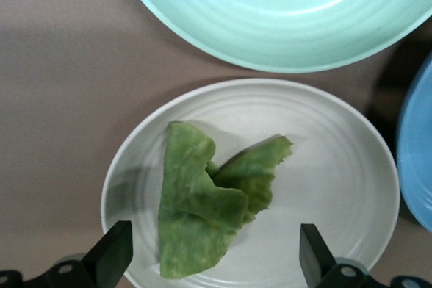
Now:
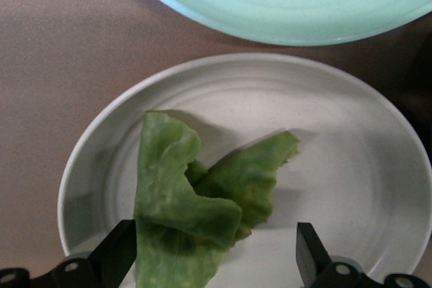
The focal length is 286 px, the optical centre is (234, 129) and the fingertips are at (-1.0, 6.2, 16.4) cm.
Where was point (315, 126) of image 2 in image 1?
[305, 131]
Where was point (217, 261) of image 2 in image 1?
[227, 242]
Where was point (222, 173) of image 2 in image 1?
[231, 170]
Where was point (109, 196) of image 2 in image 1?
[138, 190]
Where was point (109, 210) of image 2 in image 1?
[138, 201]
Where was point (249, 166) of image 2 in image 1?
[253, 164]
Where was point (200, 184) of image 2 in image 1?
[215, 178]
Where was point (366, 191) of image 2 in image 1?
[347, 184]
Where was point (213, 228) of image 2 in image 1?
[226, 214]
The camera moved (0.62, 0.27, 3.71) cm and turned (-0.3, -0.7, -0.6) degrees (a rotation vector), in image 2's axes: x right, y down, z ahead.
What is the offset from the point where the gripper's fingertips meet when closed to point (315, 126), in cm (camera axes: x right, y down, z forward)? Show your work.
Same point in image 1: (305, 131)
Lens distortion: small
Corrected for the turn = (305, 131) rotated by (0.3, 0.7, 0.6) degrees = (309, 130)
Shift in x = 309 - 315 = -6 px, too small to triangulate
Estimated depth ≈ 14.8 cm
Right of the camera = (x - centre x) × depth / focal length = (315 - 234) × 14.8 / 286 = 4.2 cm
Down from the camera = (y - centre y) × depth / focal length = (126 - 129) × 14.8 / 286 = -0.2 cm
Offset = (right, down, depth) - fingertips = (4.2, -0.2, 14.8) - (-1.0, 6.2, 16.4) = (5.2, -6.4, -1.6) cm
Between the fingers? no
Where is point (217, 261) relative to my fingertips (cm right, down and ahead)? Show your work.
Same point in image 1: (227, 242)
Lens distortion: small
Corrected for the turn = (227, 242) rotated by (0.3, 0.7, 0.6) degrees = (229, 240)
Shift in y = 240 - 261 = -21 px
Pixels from centre = 240 - 129 = 111 px
Depth = (focal length × move down - pixels from centre × move ahead) / shift = (286 × 0.27 - 111 × 3.71) / (-21) = (77.22 - 411.81) / (-21) = -334.59 / (-21) = 15.9 cm
Right of the camera = (x - centre x) × depth / focal length = (217 - 234) × 15.9 / 286 = -0.9 cm
Down from the camera = (y - centre y) × depth / focal length = (261 - 129) × 15.9 / 286 = 7.3 cm
Offset = (right, down, depth) - fingertips = (-0.9, 7.3, 15.9) - (-1.0, 6.2, 16.4) = (0.1, 1.1, -0.5) cm
Between the fingers? maybe
